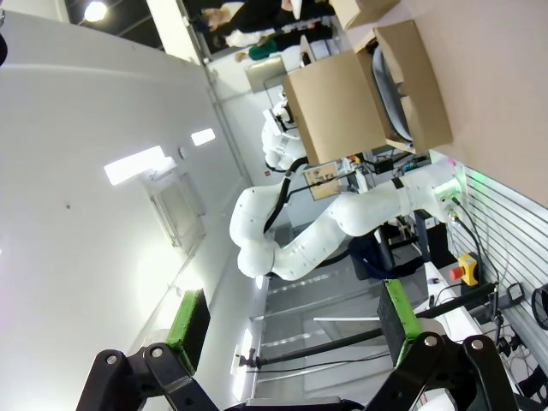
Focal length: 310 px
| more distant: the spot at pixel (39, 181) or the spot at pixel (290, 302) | spot at pixel (290, 302) |
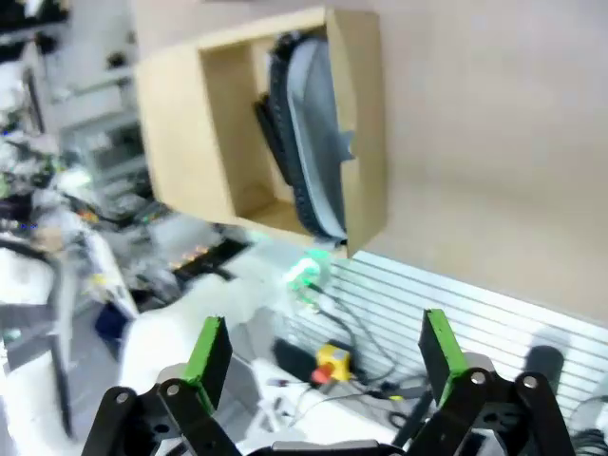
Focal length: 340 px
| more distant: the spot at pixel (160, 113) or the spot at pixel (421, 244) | spot at pixel (160, 113) |
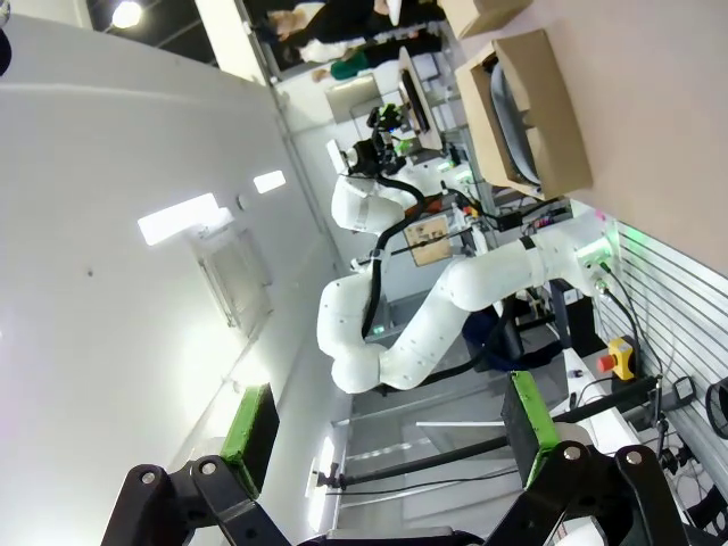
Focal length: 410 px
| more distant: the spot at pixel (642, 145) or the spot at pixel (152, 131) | spot at pixel (152, 131) |
